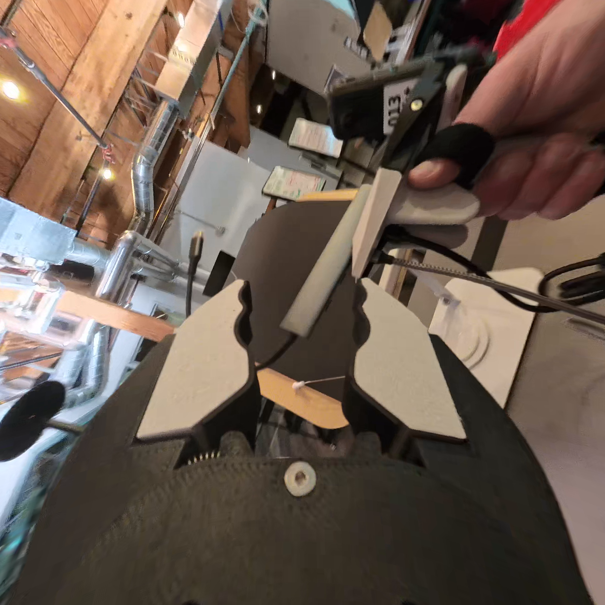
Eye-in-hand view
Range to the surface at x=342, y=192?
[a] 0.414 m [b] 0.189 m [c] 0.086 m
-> [a]
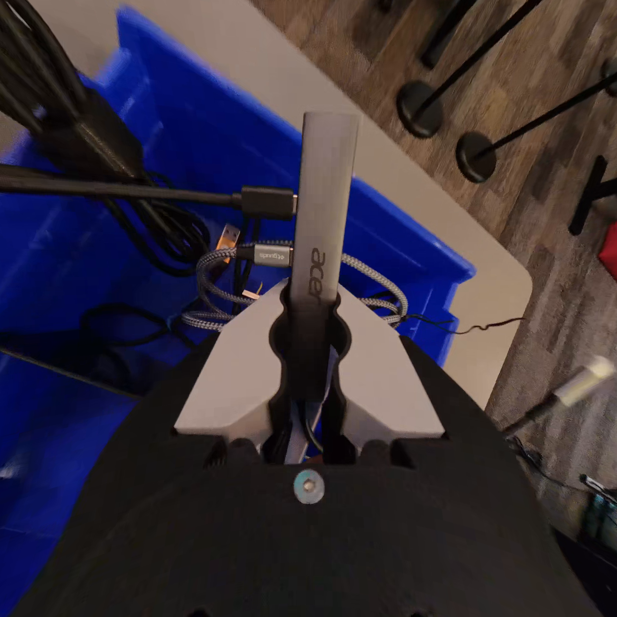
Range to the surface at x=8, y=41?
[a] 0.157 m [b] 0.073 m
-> [b]
